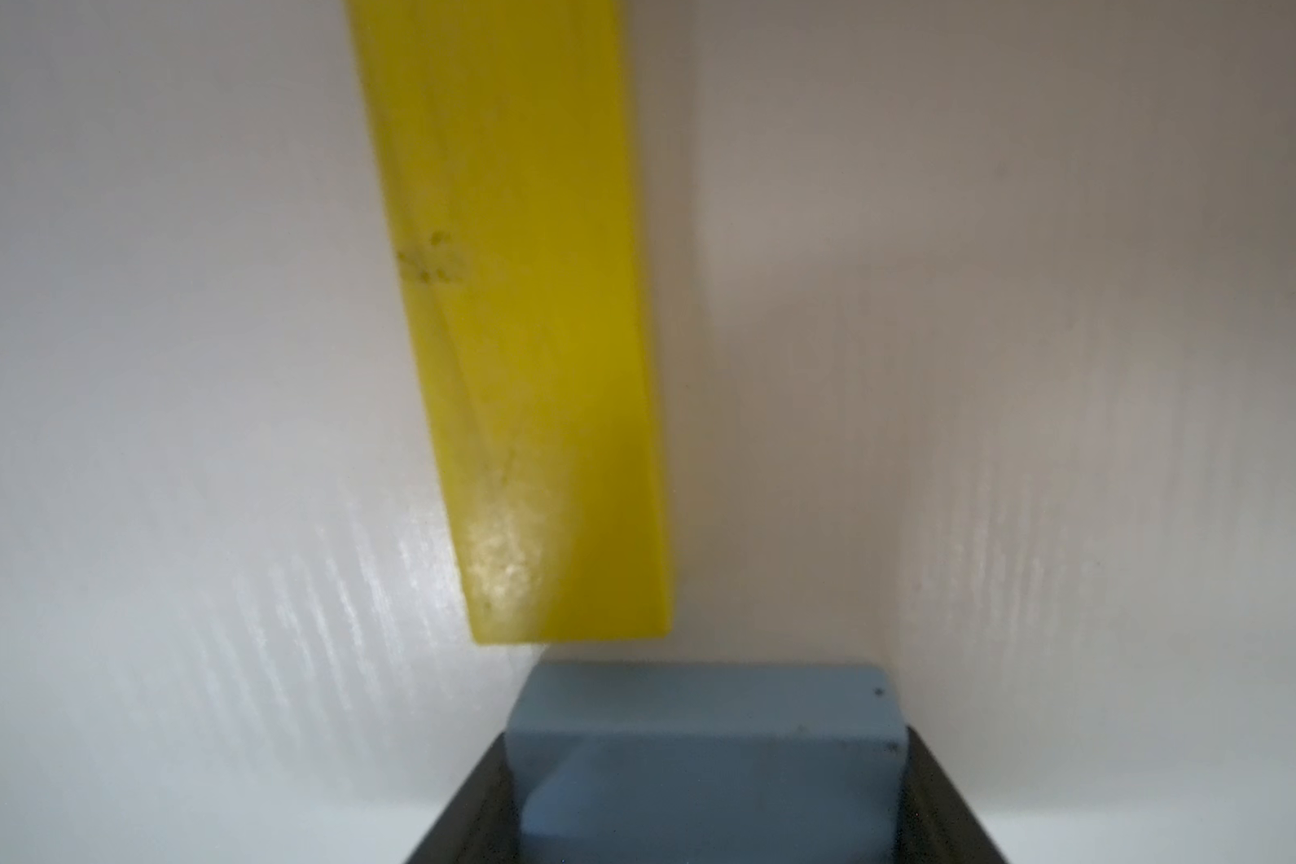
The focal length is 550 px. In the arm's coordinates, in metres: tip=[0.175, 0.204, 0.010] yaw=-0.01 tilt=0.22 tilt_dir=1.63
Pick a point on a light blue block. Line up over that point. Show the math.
Light blue block: at (701, 765)
Where the gripper would land: (695, 773)
Error right in the image ≈ 0.001 m
Error up in the image ≈ 0.012 m
Image right, in the arm's axes = (cos(yaw), sin(yaw)) = (cos(-0.01), sin(-0.01)) = (1.000, -0.010)
Image up, in the arm's axes = (-sin(yaw), cos(yaw)) = (0.010, 1.000)
Move = error right × image right + error up × image up = 0.001 × (1.000, -0.010) + 0.012 × (0.010, 1.000) = (0.001, 0.012) m
Goal = tip + move = (0.175, 0.204) + (0.001, 0.012) = (0.176, 0.216) m
Distance to move = √(0.001² + 0.012²) = 0.012 m
Lined up already (within 0.02 m)? 0.012 < 0.02, so yes
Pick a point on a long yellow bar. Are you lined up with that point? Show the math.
Long yellow bar: at (524, 317)
Where the gripper would land: (695, 773)
Error right in the image ≈ -0.022 m
Error up in the image ≈ 0.072 m
Image right, in the arm's axes = (cos(yaw), sin(yaw)) = (cos(-0.01), sin(-0.01)) = (1.000, -0.010)
Image up, in the arm's axes = (-sin(yaw), cos(yaw)) = (0.010, 1.000)
Move = error right × image right + error up × image up = -0.022 × (1.000, -0.010) + 0.072 × (0.010, 1.000) = (-0.021, 0.072) m
Goal = tip + move = (0.175, 0.204) + (-0.021, 0.072) = (0.154, 0.276) m
Distance to move = √((-0.021)² + 0.072²) = 0.075 m
Lined up (within 0.02 m)? 0.075 ≥ 0.02, so no
